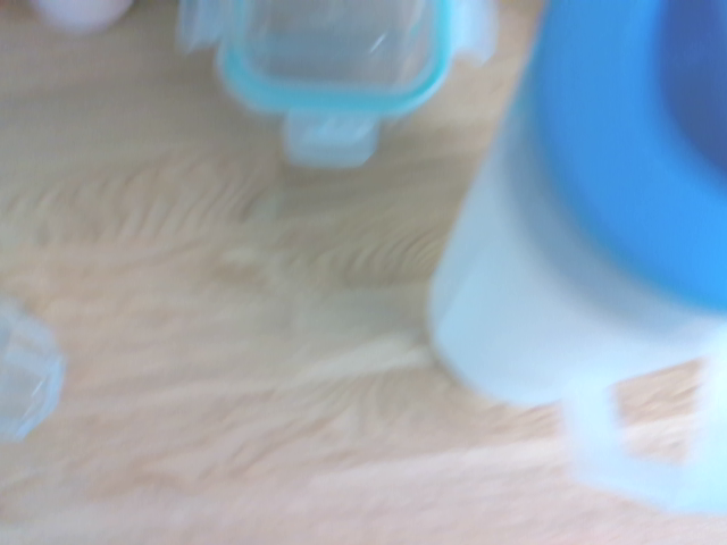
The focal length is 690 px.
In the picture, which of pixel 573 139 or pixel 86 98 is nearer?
pixel 573 139

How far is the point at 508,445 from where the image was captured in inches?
15.64

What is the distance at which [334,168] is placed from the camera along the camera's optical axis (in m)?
0.435

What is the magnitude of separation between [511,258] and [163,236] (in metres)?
0.250

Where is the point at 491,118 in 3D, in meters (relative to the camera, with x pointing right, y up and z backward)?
(0.082, 0.096, -0.450)

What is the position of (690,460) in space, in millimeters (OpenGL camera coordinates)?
(187, -112, -400)

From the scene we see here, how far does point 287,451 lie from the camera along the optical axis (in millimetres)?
390

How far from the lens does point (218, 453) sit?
1.272 ft

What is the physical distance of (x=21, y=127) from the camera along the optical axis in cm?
43.0

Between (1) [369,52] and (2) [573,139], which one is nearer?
(2) [573,139]

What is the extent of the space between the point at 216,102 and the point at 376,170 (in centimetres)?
11.1

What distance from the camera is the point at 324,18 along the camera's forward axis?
40.9cm

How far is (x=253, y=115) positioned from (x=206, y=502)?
0.234 meters

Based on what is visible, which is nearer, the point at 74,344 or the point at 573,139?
the point at 573,139

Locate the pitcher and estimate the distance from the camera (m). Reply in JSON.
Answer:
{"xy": [534, 296], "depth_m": 0.240}

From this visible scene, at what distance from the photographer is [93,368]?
15.58 inches

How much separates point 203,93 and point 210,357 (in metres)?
0.169

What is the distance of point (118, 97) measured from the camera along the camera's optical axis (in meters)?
0.439
